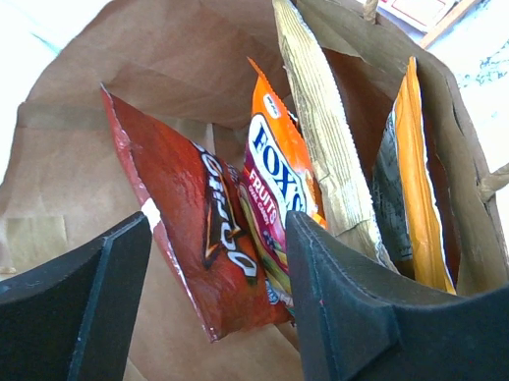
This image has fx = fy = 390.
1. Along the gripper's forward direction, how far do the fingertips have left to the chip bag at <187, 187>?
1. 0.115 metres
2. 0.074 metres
2
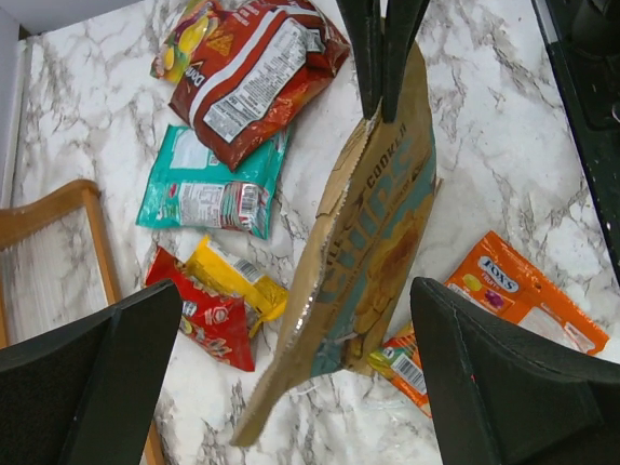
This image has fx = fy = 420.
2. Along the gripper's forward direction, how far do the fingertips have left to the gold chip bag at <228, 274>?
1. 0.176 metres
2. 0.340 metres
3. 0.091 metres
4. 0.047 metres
1
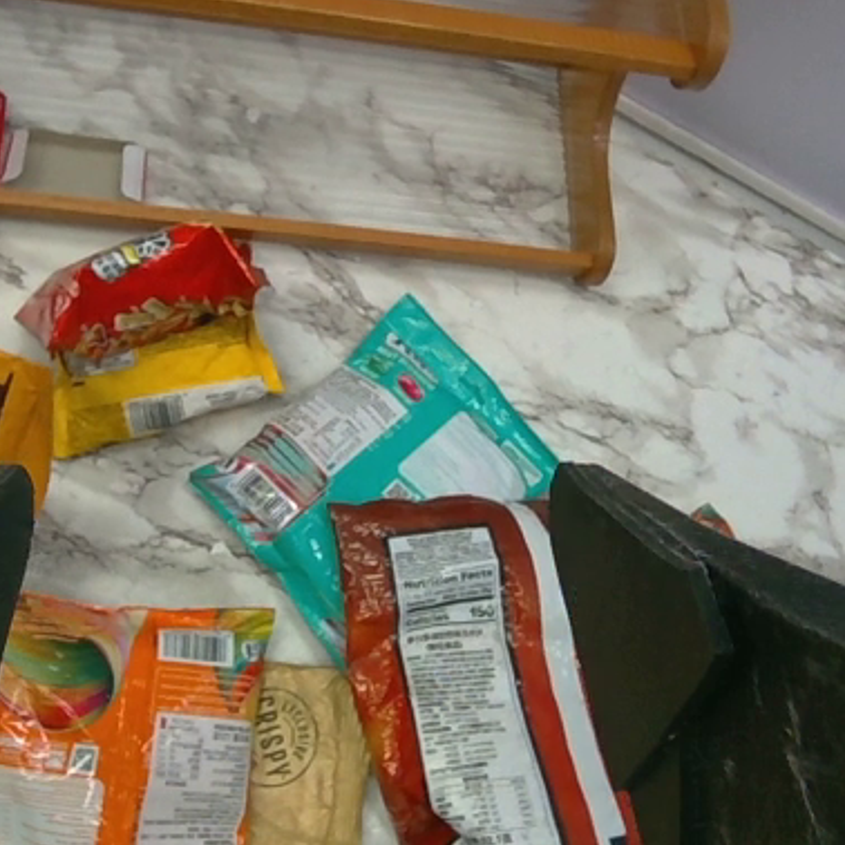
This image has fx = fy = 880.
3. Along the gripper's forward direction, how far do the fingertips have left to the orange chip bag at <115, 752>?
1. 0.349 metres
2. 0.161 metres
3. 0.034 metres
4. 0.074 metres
3
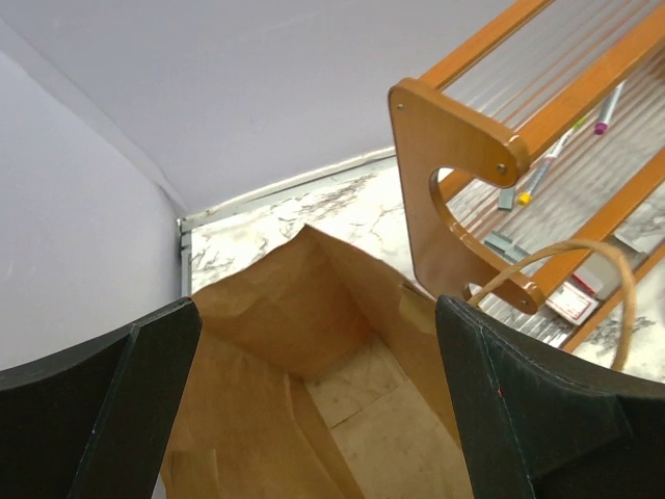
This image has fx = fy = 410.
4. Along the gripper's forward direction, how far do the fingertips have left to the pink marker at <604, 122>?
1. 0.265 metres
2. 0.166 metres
1
